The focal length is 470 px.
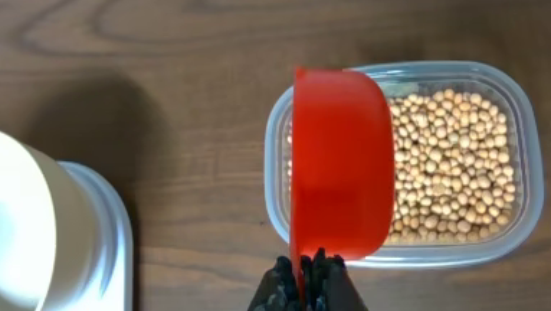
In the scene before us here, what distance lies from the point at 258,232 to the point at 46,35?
0.957 ft

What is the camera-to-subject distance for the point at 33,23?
468mm

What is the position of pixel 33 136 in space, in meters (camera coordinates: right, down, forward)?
(-0.227, -0.019, 0.445)

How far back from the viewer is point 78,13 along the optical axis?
45.3cm

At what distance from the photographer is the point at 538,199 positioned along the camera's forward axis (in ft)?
0.83

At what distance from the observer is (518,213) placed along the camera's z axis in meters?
0.26

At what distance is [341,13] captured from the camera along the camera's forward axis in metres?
0.38

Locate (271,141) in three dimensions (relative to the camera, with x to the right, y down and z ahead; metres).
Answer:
(-0.002, -0.009, 0.300)

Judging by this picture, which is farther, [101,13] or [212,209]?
[101,13]

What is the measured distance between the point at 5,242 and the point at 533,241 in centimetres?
39.8

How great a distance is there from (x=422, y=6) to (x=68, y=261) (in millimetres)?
316

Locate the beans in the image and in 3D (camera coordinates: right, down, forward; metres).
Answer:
(455, 164), at (0.112, 0.006, 0.287)

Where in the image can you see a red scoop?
(338, 177)

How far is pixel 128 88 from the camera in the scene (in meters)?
0.42

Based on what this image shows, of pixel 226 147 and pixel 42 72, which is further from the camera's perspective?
pixel 42 72

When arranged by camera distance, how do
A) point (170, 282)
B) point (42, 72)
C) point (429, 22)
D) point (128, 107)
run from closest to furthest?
point (429, 22) < point (170, 282) < point (128, 107) < point (42, 72)

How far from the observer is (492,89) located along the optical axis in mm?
273

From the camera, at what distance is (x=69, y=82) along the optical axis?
44.3 centimetres

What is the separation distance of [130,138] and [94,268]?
0.11m
